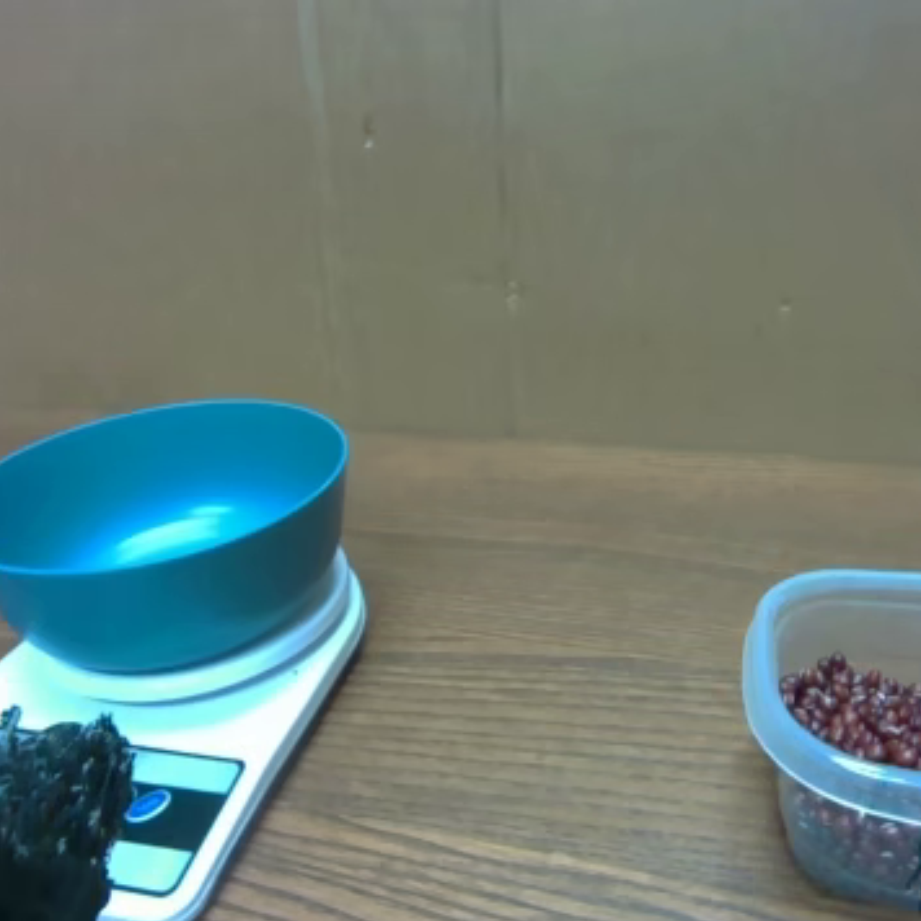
If this photo were cut into a left photo and a right photo, which one, right or left, would the white scale at [216, 720] mostly be missing from? Right.
Which side border of the image, right or left, has more space between it and the white scale at [216, 720]? Right.
